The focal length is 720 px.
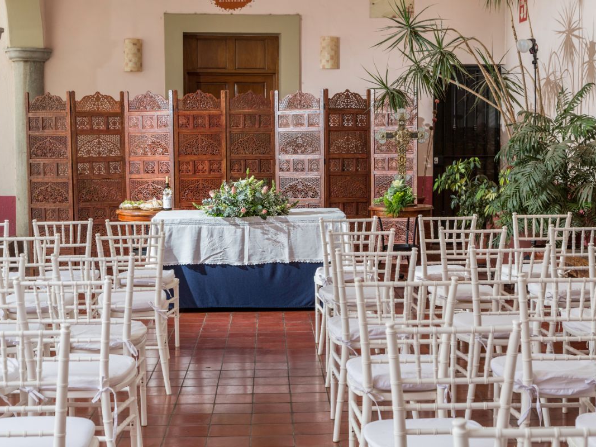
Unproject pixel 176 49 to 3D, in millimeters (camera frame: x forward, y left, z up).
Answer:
(10107, 1718, 2454)

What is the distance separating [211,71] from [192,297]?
5154mm

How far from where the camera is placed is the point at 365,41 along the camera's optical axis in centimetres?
1027

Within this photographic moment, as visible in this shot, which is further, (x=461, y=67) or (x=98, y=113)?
(x=98, y=113)

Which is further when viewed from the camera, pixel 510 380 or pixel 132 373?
pixel 132 373

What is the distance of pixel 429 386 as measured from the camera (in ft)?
9.21

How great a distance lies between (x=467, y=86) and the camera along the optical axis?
10.3m

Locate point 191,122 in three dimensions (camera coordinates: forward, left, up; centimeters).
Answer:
(882, 131, 124)

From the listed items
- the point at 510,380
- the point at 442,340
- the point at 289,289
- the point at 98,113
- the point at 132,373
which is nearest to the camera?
the point at 510,380

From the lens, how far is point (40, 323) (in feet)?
9.16

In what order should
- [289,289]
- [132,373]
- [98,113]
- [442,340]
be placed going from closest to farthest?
[442,340]
[132,373]
[289,289]
[98,113]

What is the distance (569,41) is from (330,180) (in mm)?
3150

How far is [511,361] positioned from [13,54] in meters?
9.26

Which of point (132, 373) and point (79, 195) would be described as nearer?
point (132, 373)

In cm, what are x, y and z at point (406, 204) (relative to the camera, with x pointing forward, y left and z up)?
(814, -122, 21)

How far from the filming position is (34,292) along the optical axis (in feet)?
9.72

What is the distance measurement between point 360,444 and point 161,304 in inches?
78.8

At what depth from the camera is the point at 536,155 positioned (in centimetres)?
680

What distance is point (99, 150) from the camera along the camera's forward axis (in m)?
8.86

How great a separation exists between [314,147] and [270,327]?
360cm

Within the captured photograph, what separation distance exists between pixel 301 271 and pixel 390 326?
4.29m

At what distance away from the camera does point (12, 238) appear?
14.5 feet

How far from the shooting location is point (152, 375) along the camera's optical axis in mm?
4595
